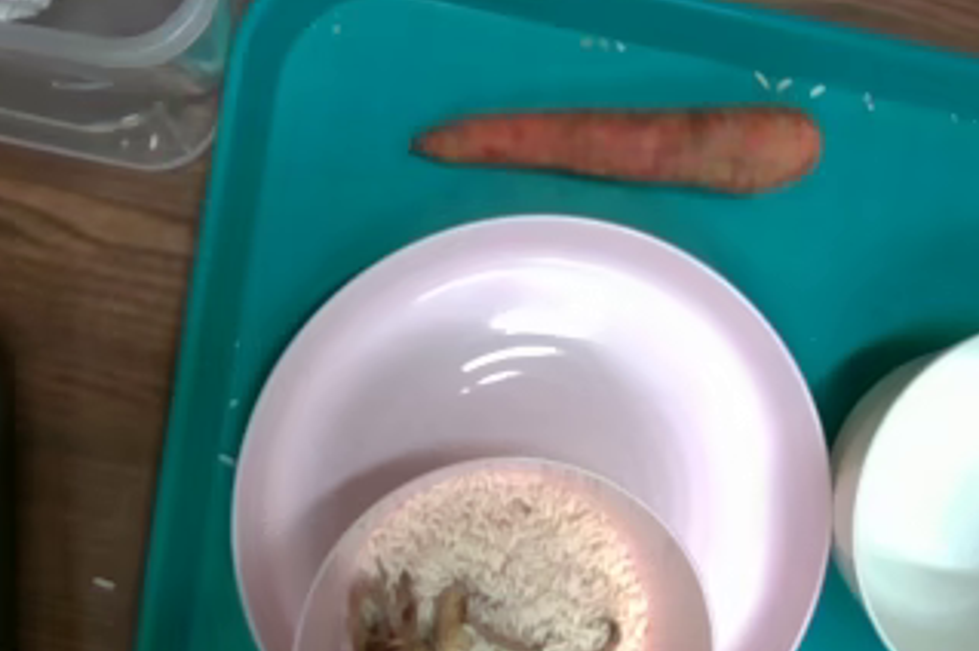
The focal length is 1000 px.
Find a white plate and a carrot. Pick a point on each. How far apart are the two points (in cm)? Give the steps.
White plate: pixel (544, 339), depth ≈ 31.6 cm
Carrot: pixel (741, 148), depth ≈ 30.0 cm
Difference in the image plane ≈ 8.2 cm
Depth difference = 31.6 − 30.0 = 1.6 cm
Distance = √(difference in the image plane² + depth difference²) = √(8.2² + 1.6²) = 8.4 cm
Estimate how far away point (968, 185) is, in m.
0.340
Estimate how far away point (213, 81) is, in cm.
29.5
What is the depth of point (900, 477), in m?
0.332
